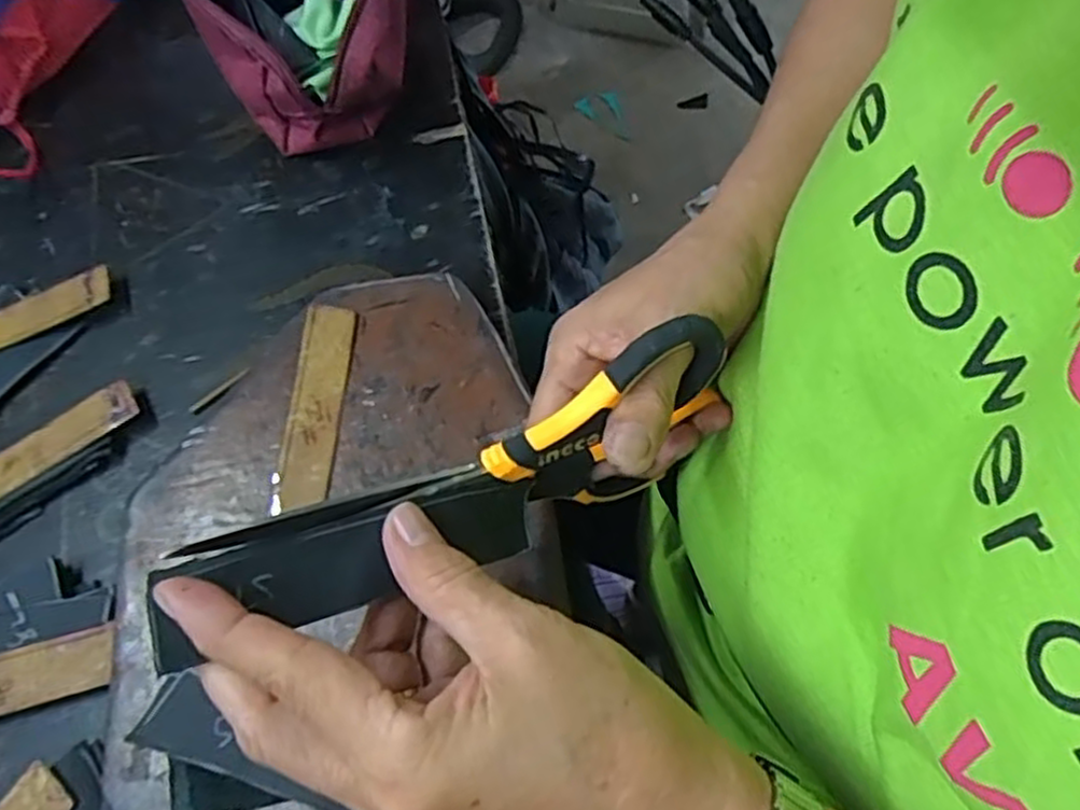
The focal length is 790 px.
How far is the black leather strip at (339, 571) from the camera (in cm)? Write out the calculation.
Endpoints: (147, 619), (531, 486)
Physical size: about 12.6 cm
Size in the image = sqrt((531 - 147)^2 + (619 - 486)^2) = 406 px
Distance = focal length * physical size / size in the image = 790 * 12.6 / 406 = 24.5 cm
